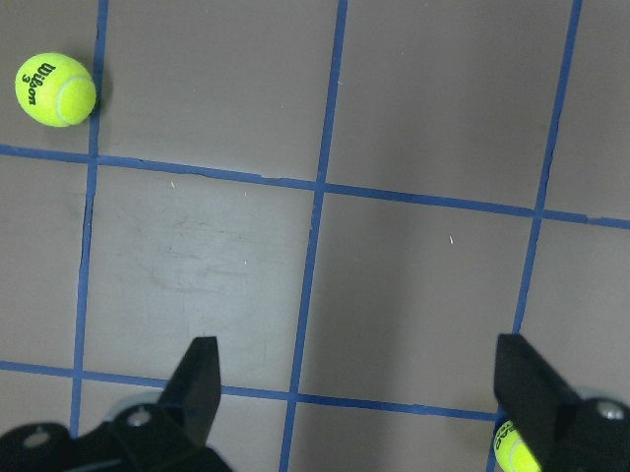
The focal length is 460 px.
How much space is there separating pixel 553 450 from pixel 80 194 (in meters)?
0.50

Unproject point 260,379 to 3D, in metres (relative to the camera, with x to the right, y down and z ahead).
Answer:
(-0.069, 0.160, 0.508)

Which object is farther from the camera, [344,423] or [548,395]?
[344,423]

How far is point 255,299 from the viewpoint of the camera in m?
0.50

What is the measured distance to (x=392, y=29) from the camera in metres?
0.47

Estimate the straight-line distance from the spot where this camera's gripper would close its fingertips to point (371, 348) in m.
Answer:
0.36

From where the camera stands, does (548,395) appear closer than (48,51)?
Yes

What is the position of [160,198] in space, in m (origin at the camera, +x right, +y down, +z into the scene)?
(-0.170, -0.038, 0.482)

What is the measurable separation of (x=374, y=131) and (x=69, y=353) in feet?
1.33

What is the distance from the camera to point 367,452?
522 millimetres

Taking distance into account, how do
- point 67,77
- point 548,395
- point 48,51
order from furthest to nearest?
point 48,51 → point 67,77 → point 548,395

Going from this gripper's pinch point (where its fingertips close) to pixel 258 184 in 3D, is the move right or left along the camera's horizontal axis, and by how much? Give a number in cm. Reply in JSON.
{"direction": "left", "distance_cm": 7.9}

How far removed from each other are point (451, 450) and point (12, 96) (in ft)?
1.99

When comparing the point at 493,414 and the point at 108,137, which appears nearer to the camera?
the point at 108,137

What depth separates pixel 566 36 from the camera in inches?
18.84

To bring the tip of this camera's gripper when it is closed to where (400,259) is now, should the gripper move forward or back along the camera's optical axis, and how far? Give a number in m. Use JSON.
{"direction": "forward", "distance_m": 0.338}

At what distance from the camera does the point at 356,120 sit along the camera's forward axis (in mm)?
480

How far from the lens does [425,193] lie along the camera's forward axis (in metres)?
0.49

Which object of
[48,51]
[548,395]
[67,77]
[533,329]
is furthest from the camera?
[533,329]

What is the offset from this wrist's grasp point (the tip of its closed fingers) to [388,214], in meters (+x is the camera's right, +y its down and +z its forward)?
(0.058, -0.059, 0.332)

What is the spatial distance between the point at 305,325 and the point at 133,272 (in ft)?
0.63

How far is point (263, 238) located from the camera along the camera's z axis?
49.0 cm

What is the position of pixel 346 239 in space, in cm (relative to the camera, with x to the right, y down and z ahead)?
(2.6, 0.6, 49.3)

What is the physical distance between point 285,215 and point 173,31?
0.713ft

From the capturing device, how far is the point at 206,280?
19.44 inches

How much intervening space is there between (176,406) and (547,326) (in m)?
0.50

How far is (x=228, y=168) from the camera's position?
48.1 centimetres
